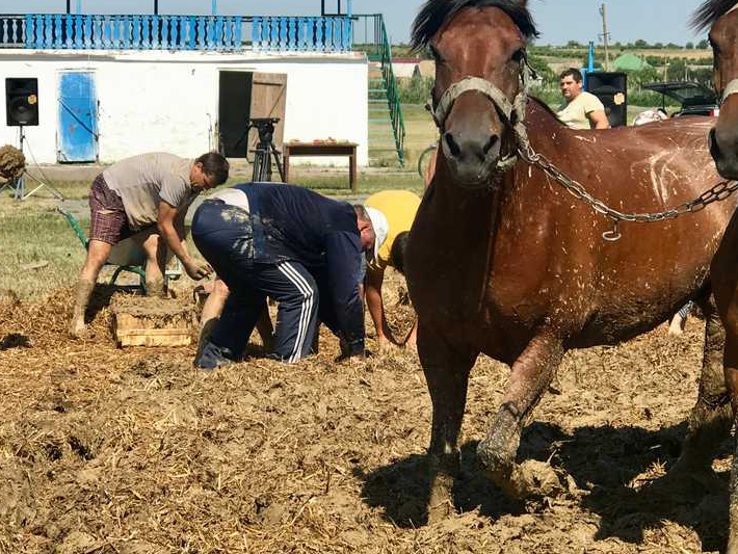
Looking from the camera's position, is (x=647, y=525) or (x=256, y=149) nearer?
(x=647, y=525)

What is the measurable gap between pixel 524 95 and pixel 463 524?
1.82 metres

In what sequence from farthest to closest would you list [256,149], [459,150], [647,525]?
[256,149], [647,525], [459,150]

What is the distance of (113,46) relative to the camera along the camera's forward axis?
3056 cm

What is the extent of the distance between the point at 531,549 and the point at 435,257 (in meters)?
1.23

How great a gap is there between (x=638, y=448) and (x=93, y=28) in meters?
26.2

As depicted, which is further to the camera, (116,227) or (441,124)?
(116,227)

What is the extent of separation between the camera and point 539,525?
541cm

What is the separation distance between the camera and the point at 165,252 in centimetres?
1179

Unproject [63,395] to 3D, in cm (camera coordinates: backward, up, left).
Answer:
(-849, -78, 199)

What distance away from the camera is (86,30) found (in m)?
30.6

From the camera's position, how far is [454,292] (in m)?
5.25

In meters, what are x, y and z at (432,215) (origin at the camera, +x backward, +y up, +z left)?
(-5.26, 0.25, -0.26)

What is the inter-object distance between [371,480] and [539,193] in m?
1.82

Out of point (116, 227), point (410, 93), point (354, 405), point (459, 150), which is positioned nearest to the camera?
point (459, 150)

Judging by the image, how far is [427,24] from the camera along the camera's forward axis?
521 cm

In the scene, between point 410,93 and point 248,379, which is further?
point 410,93

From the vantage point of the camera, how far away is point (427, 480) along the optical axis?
6.20m

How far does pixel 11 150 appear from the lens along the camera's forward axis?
9382mm

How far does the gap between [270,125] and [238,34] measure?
34.8ft

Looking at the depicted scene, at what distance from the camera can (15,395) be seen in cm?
854

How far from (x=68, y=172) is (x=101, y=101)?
262 centimetres

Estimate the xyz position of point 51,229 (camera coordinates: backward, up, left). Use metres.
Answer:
(-17.67, 0.65, 4.30)
